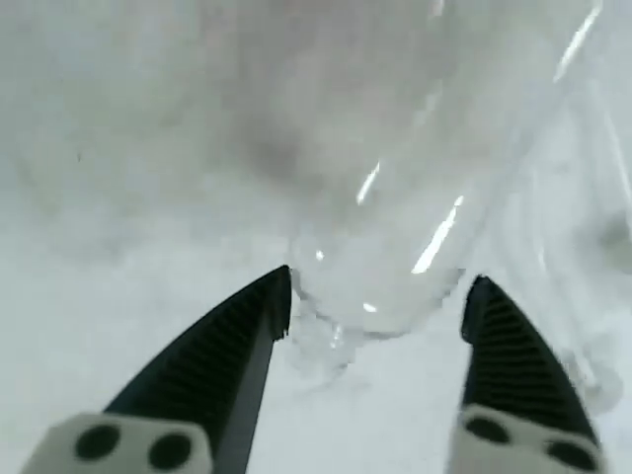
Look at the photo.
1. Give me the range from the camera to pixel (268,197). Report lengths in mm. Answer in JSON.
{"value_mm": 153}
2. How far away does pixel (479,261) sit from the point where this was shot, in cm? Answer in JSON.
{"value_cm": 16.8}
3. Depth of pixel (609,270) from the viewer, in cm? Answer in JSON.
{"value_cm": 17.6}
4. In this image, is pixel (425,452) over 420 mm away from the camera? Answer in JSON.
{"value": false}
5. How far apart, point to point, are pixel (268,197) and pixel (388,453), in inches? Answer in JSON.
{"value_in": 5.2}
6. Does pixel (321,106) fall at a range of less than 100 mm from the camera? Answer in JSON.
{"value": false}
